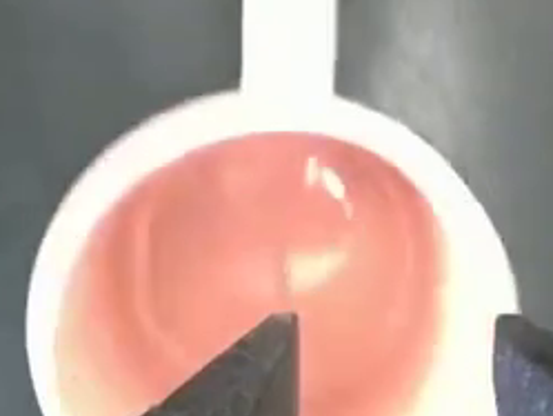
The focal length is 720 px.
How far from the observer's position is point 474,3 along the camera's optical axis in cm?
21.5

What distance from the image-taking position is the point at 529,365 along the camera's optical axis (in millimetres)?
86

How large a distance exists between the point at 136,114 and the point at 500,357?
150 millimetres

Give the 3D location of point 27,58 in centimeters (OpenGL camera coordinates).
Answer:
(-7.3, 4.4, -21.8)

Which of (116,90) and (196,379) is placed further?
(116,90)

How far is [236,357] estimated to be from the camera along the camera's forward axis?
0.291 ft

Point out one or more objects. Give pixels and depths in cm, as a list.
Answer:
- pink mug (260, 234): 22.2 cm

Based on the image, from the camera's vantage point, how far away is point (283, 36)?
0.22 metres

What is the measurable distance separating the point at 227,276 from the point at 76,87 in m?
0.07

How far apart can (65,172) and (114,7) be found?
51mm

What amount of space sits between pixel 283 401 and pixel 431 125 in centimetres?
15.0

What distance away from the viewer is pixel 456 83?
0.716 ft

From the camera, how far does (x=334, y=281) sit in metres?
0.22

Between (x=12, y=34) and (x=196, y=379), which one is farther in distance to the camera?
(x=12, y=34)

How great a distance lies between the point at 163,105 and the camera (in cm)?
22.0

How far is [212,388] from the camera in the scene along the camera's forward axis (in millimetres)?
79

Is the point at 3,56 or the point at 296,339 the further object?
the point at 3,56

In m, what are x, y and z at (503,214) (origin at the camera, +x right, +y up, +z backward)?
(0.072, -0.002, -0.224)
